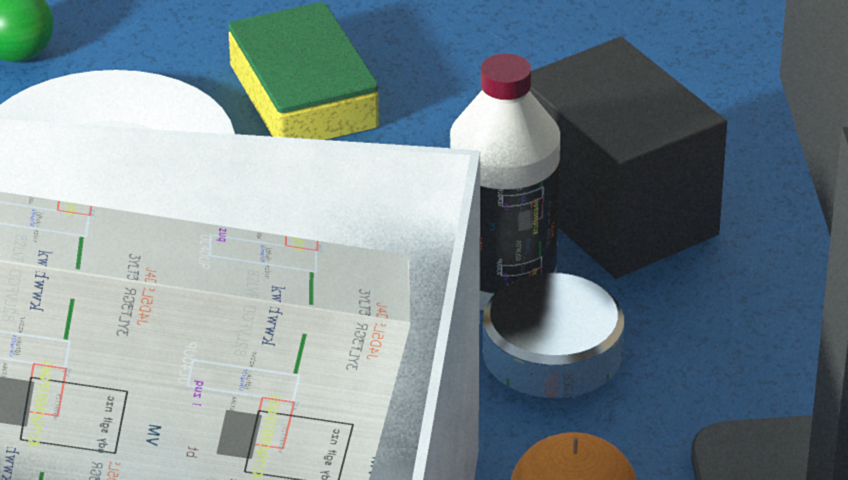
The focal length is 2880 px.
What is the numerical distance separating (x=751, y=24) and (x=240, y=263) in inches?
26.56

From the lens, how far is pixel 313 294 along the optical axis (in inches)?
57.61

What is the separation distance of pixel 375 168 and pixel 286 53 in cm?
40.1

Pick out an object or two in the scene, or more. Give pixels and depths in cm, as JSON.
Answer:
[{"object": "bottle", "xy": [512, 174], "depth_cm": 172.4}, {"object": "sponge", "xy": [304, 73], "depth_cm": 193.2}]

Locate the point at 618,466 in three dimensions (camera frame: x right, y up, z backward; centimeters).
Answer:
(10.7, -12.5, -159.2)

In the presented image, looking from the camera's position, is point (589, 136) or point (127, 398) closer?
point (127, 398)

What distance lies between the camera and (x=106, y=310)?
4.765ft

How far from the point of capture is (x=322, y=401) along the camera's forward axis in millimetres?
1491

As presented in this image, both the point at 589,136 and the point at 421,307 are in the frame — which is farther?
the point at 589,136

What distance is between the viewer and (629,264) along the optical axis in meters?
1.81

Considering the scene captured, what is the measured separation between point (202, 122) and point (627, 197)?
0.32 m

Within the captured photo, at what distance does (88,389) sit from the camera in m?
1.48

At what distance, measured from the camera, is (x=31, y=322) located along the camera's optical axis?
1.46 meters

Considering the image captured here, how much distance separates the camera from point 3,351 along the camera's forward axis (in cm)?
146.7

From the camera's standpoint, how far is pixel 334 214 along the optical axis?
158.8 cm

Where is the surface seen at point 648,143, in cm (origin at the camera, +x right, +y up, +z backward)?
(13.8, 5.9, -177.4)

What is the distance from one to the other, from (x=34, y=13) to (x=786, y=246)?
21.31 inches

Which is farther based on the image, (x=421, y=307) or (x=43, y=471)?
(x=421, y=307)
